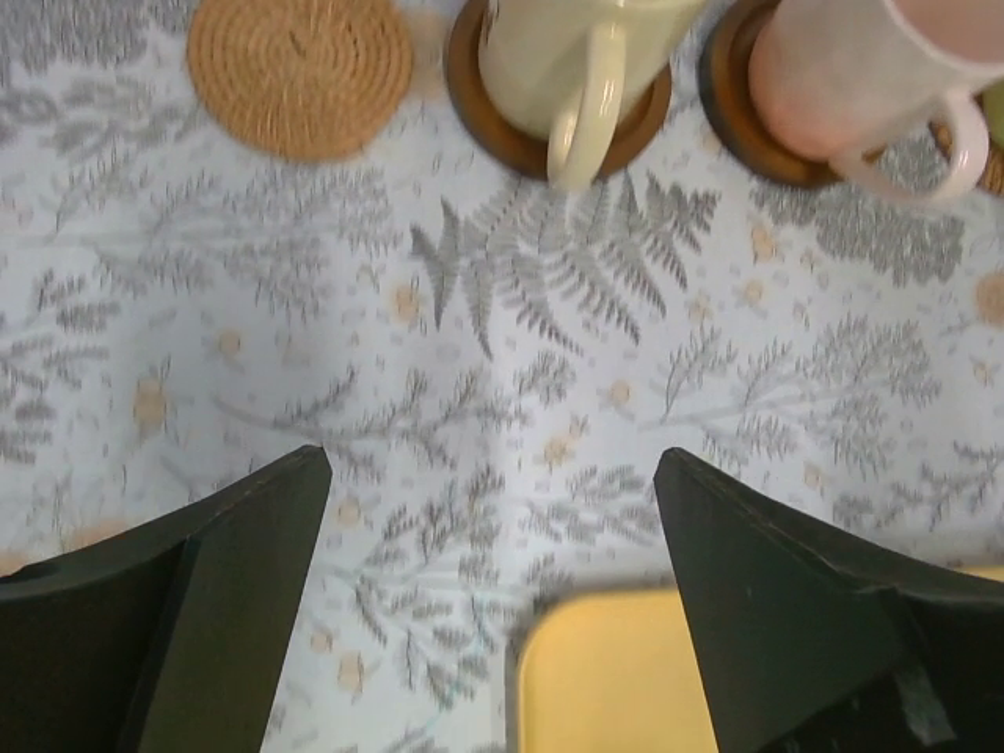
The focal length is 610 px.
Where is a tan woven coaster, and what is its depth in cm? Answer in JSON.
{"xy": [305, 79], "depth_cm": 27.3}
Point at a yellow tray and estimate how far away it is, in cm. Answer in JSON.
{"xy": [607, 683], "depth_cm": 27.1}
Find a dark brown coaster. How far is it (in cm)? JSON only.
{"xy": [518, 149], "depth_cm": 28.2}
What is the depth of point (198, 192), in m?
0.265
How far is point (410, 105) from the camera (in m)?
0.285
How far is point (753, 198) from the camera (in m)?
0.311
